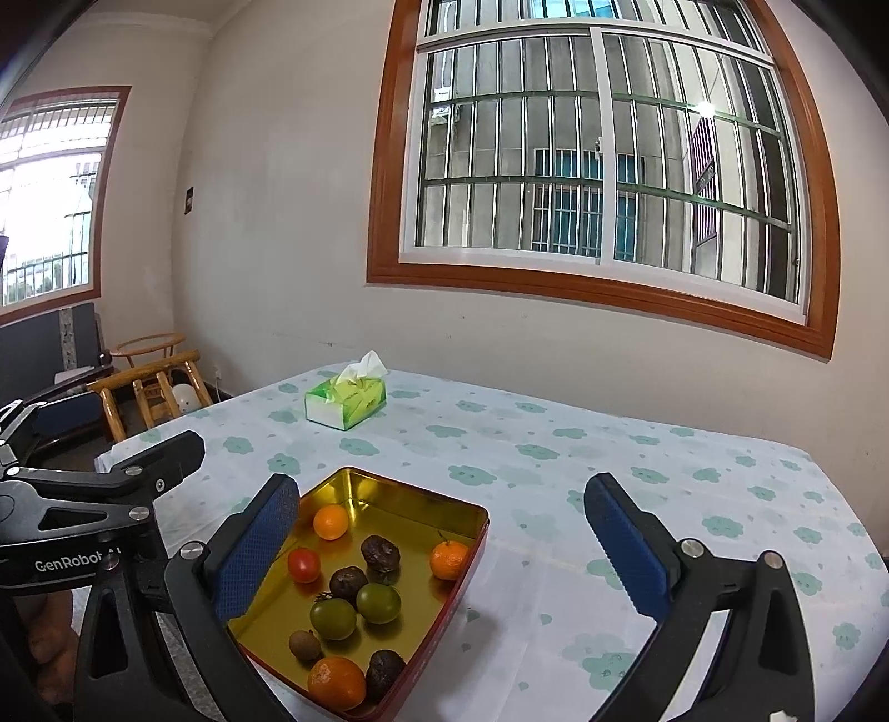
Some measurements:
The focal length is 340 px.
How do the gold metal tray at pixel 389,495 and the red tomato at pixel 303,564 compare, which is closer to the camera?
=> The red tomato.
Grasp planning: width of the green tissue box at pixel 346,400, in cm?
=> 9 cm.
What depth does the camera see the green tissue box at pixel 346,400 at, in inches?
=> 22 in.
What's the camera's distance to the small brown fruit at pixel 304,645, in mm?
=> 179 mm.
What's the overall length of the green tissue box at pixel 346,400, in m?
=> 0.17 m.
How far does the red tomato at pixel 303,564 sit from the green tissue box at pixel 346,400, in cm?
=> 33 cm.
